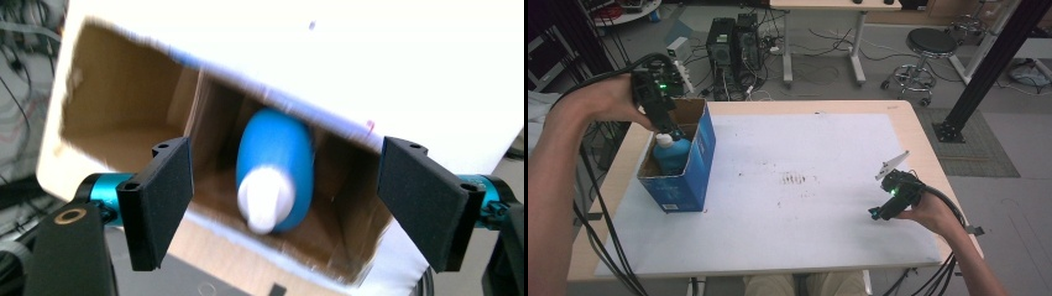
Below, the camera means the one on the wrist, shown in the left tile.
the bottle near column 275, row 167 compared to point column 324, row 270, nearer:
bottle near column 275, row 167
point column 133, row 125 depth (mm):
299
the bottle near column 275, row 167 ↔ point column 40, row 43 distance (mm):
1445
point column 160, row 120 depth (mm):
349
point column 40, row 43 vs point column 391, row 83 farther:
point column 40, row 43
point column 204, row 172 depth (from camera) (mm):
277
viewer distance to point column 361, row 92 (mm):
315
